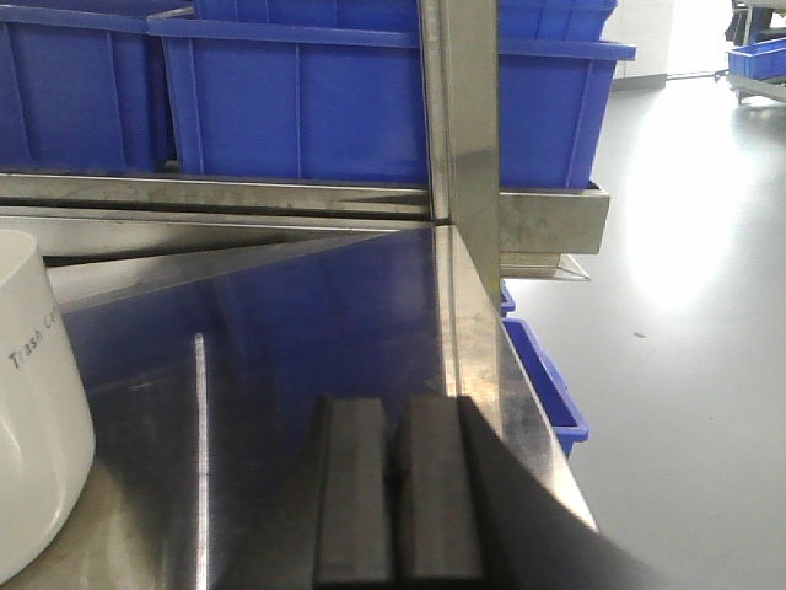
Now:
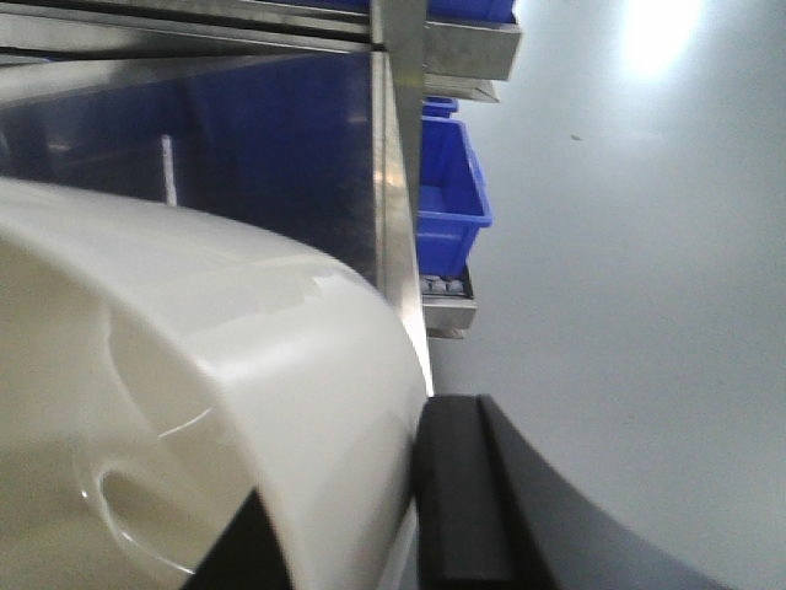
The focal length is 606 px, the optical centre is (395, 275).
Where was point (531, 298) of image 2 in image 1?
[640, 531]
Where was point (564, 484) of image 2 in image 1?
on the gripper
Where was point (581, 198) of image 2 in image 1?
[667, 400]
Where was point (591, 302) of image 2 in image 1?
[719, 532]
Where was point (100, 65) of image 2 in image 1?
[113, 266]
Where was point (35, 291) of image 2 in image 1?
out of view
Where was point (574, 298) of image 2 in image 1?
[695, 527]
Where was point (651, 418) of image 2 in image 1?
out of view
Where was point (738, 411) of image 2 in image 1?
out of view
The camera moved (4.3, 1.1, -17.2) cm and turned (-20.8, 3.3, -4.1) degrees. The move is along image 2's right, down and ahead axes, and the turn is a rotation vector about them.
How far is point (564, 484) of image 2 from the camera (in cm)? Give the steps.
Match in image 1: it moves with the camera, so can't triangulate
Depth ≈ 8.7 cm
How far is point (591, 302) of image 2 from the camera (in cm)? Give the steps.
Match in image 1: (719, 532)
Lens distortion: small
Without the rotation = (719, 532) rotated by (20.8, -3.3, 4.1) degrees = (641, 313)
Shift in x = 641 - 591 = 50 px
Pixels from centre = 641 - 395 = 246 px
Depth = (focal length × move right - pixels from centre × move ahead) / shift = (606 × 4.3 - 246 × (-17.2)) / 50 = (2605.8 - (-4231.2)) / 50 = 6837 / 50 = 136.7 cm
